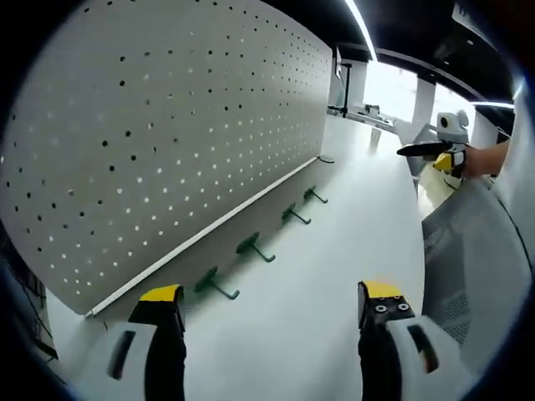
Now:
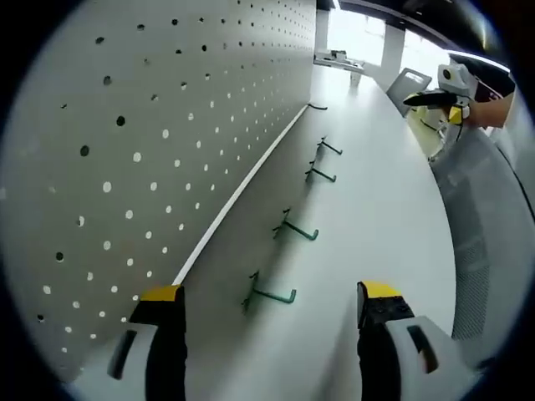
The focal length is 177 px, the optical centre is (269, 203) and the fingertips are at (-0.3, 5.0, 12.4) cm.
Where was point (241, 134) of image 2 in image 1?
[234, 173]
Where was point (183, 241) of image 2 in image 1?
[160, 243]
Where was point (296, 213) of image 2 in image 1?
[262, 240]
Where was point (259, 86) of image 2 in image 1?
[264, 129]
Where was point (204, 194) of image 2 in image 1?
[183, 216]
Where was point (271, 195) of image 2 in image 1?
[244, 228]
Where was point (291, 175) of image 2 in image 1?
[268, 215]
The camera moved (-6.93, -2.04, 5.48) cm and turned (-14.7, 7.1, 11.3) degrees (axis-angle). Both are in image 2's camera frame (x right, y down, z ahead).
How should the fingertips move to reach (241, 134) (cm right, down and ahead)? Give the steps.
Match in image 1: (234, 173)
Lens distortion: small
Without the rotation = (234, 173) rotated by (14.7, -7.1, -11.3) degrees = (196, 132)
Disparity in x = 196 - 241 = -45 px
Pixels from centre = 196 - 269 = -73 px
Depth = (focal length · move right - pixels from centre · move ahead) / disparity = (177 · (-6.93) - (-73) · 5.48) / (-45) = (-1226.61 - (-400.04)) / (-45) = -826.57 / (-45) = 18.4 cm
Right of the camera ≈ -3.2 cm
Down from the camera ≈ -7.8 cm
Offset = (right, down, depth) - fingertips = (-3.2, -7.8, 18.4) - (-0.3, 5.0, 12.4) = (-2.9, -12.8, 6.0) cm
Would the fingertips close on that exact spot? no
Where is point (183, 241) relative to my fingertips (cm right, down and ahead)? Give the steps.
Match in image 1: (160, 243)
Lens distortion: too large to triangulate
Depth by eye ≈ 15.0 cm
Right of the camera ≈ -8.1 cm
Down from the camera ≈ 3.5 cm
Offset = (right, down, depth) - fingertips = (-8.1, 3.5, 15.0) - (-0.3, 5.0, 12.4) = (-7.8, -1.5, 2.6) cm
Would the fingertips close on that exact spot? no
